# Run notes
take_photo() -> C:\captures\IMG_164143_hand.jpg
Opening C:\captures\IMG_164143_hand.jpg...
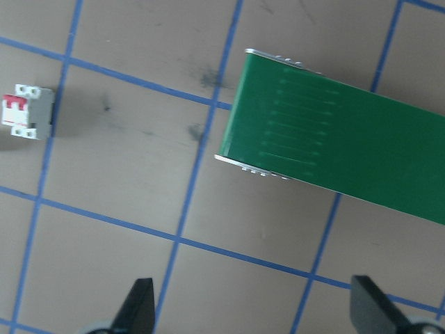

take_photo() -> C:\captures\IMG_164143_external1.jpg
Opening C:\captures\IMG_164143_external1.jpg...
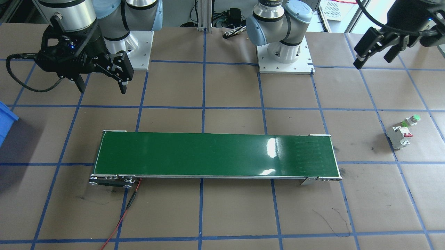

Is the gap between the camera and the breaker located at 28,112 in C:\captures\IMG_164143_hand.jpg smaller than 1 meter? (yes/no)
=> yes
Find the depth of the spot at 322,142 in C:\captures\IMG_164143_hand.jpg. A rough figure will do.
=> Maybe 0.46 meters.
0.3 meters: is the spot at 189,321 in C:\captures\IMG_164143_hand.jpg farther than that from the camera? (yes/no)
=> yes
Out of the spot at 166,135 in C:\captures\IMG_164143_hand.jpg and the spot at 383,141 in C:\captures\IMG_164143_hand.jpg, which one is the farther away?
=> It would be the spot at 166,135 in C:\captures\IMG_164143_hand.jpg.
